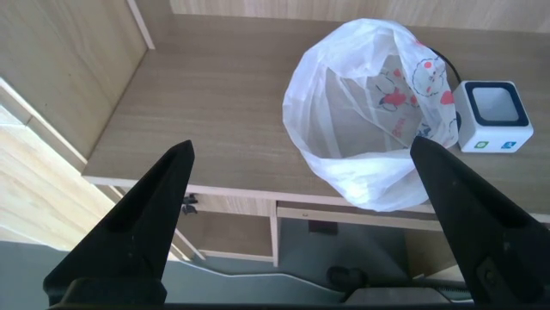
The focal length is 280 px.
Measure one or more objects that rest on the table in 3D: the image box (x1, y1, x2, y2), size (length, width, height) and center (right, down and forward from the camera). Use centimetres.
white plastic bag: [283, 19, 458, 211], [29.2, 26.4, 11.5], [15.0, -6.8, 45.2] cm

